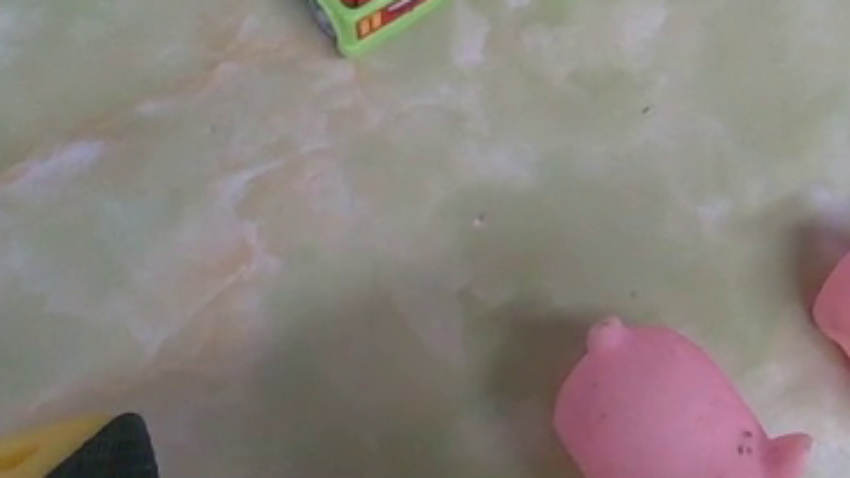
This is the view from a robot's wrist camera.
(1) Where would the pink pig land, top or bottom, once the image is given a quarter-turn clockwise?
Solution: Bottom
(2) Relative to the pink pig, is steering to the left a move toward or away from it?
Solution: Away from
